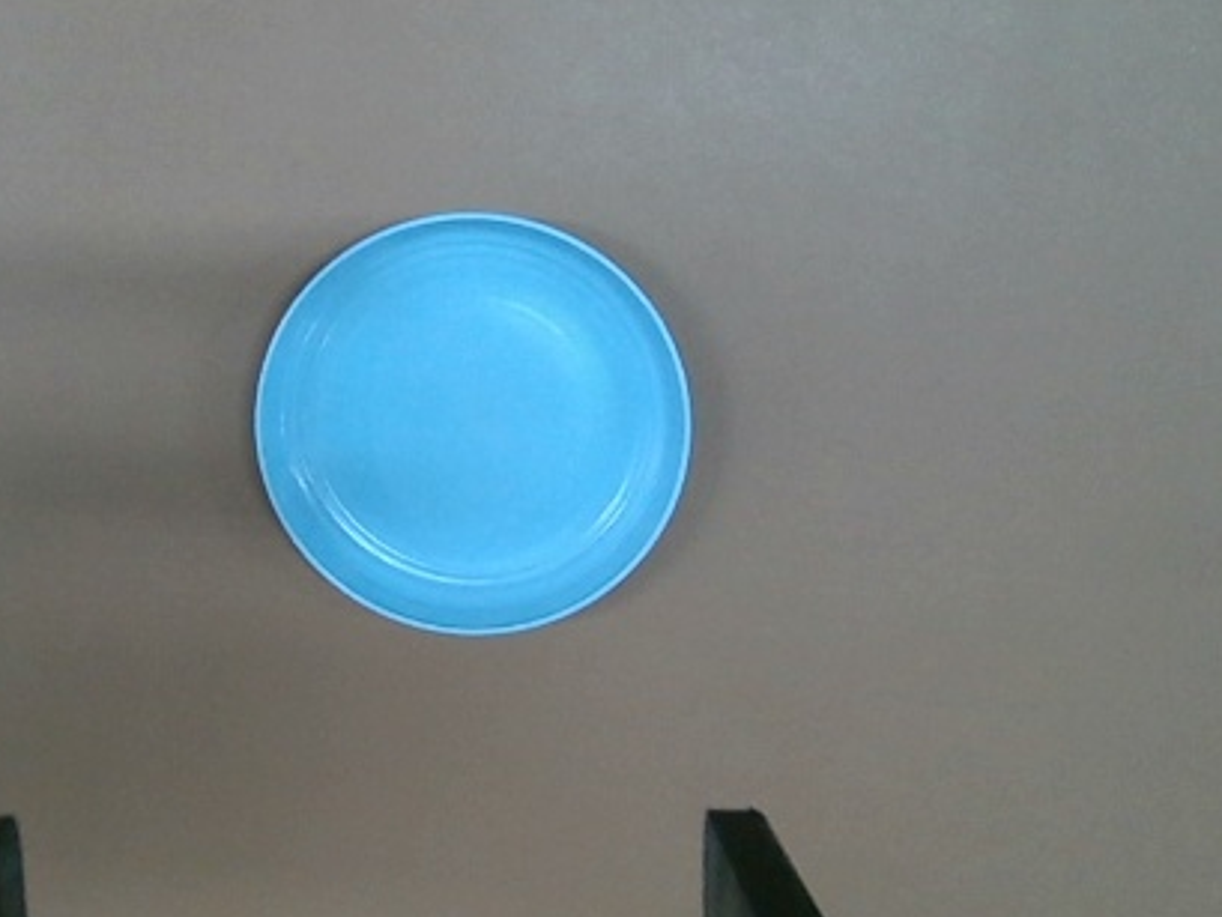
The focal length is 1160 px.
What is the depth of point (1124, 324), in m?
0.52
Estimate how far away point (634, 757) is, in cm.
58.2
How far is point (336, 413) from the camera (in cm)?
54.7
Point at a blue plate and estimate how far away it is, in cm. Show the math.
Pixel: (476, 422)
Opposite edges: (255, 424), (691, 424)
Size in pixels = 691 - 255 = 436 px
Real size ≈ 19.8 cm
Depth = focal length · real size / size in pixels = 1160 · 19.8 / 436 = 52.7 cm
